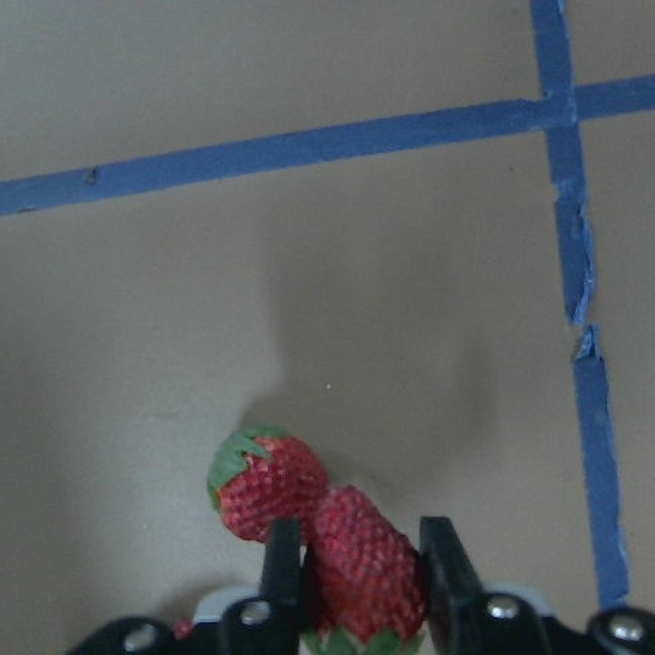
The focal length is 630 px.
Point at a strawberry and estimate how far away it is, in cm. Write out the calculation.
Pixel: (265, 476)
Edge pixels: (244, 539), (286, 431)
Size in pixels = √((286 - 244)² + (539 - 431)²) = 116 px
True size ≈ 3.1 cm
Distance from the camera = focal length · true size / size in pixels = 630 · 3.1 / 116 = 16.8 cm
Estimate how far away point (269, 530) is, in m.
0.153
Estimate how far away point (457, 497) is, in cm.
19.2
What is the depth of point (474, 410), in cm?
19.0
